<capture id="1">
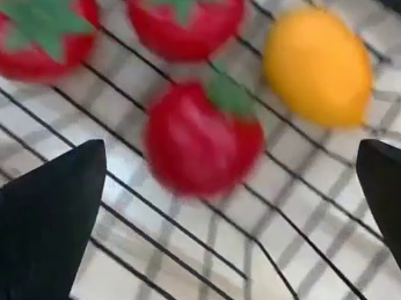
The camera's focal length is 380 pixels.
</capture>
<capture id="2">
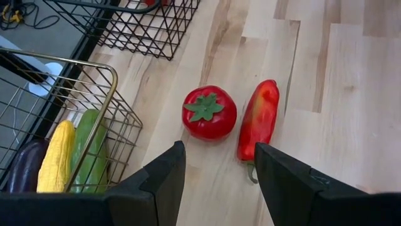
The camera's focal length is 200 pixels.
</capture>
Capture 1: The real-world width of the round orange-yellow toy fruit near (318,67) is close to 2.5 in.
